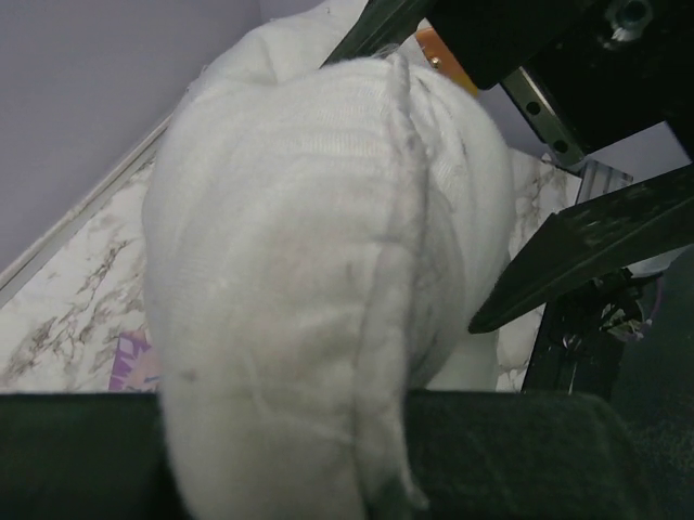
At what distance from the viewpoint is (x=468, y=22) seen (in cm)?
16.1

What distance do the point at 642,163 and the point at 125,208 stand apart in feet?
3.019

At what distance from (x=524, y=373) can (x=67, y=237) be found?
718 mm

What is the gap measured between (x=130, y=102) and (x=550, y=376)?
78.5 centimetres

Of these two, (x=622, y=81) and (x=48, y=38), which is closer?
(x=622, y=81)

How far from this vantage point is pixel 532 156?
2.715 ft

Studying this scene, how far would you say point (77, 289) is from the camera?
60.7cm

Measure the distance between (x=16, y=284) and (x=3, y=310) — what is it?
4.0 centimetres

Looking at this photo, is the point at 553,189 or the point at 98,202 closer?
the point at 98,202

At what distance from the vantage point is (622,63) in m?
0.143

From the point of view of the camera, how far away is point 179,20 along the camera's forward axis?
703 mm

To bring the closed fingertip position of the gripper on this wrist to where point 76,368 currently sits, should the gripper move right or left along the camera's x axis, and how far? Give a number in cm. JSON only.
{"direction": "left", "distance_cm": 35.7}

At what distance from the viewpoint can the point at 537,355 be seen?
0.637 m

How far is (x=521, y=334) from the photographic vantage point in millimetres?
651

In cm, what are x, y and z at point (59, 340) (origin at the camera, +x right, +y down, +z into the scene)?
(-39.8, 10.2, 57.2)

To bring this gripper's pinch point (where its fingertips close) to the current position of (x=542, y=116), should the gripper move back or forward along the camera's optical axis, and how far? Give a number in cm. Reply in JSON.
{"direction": "forward", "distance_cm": 2.5}

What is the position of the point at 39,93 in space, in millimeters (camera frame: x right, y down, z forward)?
(-403, -223, 544)

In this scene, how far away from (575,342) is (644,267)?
0.166m

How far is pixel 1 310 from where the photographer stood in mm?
583

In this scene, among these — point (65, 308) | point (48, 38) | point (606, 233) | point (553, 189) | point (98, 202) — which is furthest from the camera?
point (553, 189)

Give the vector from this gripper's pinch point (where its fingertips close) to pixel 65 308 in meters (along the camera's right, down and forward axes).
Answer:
(-0.396, 0.041, 0.445)

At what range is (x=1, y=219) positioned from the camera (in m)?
0.571

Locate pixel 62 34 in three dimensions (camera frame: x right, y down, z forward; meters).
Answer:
(-0.369, -0.296, 0.537)

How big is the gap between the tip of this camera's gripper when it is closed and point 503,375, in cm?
54.1

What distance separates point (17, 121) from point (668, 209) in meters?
0.680

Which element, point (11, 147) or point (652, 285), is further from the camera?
point (652, 285)

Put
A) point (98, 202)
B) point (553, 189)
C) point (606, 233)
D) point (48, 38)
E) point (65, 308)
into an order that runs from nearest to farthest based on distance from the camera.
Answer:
point (606, 233)
point (48, 38)
point (65, 308)
point (98, 202)
point (553, 189)
